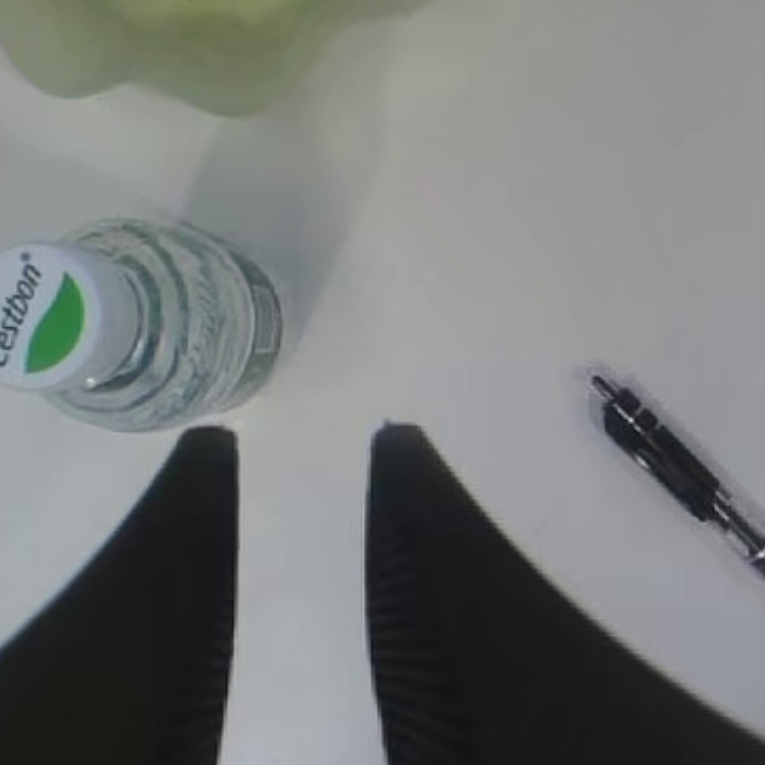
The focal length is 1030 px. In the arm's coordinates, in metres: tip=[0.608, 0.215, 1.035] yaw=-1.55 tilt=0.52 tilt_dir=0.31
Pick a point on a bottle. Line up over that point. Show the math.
Bottle: at (142, 325)
Spot straight below the gripper: (404, 409)
Gap right in the picture ≈ -0.052 m
Gap up in the picture ≈ 0.024 m
Picture right, in the arm's axes = (cos(yaw), sin(yaw)) = (cos(-1.55), sin(-1.55)) = (0.021, -1.000)
Picture up, in the arm's axes = (-sin(yaw), cos(yaw)) = (1.000, 0.021)
Move = gap right · picture right + gap up · picture up = -0.052 · (0.021, -1.000) + 0.024 · (1.000, 0.021) = (0.023, 0.053) m
New position = tip + move = (0.608, 0.215) + (0.023, 0.053) = (0.631, 0.268) m
Distance to move = √(0.023² + 0.053²) = 0.058 m
Already lined up (within 0.02 m)? 0.058 ≥ 0.02, so no
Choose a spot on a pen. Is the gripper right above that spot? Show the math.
Pen: at (633, 426)
Spot straight below the gripper: (404, 409)
Gap right in the picture ≈ 0.077 m
Gap up in the picture ≈ -0.004 m
Picture right, in the arm's axes = (cos(yaw), sin(yaw)) = (cos(-1.55), sin(-1.55)) = (0.021, -1.000)
Picture up, in the arm's axes = (-sin(yaw), cos(yaw)) = (1.000, 0.021)
Move = gap right · picture right + gap up · picture up = 0.077 · (0.021, -1.000) + (-0.004) · (1.000, 0.021) = (-0.002, -0.077) m
New position = tip + move = (0.608, 0.215) + (-0.002, -0.077) = (0.606, 0.138) m
Distance to move = √((-0.002)² + (-0.077)²) = 0.077 m
Lined up (within 0.02 m)? 0.077 ≥ 0.02, so no
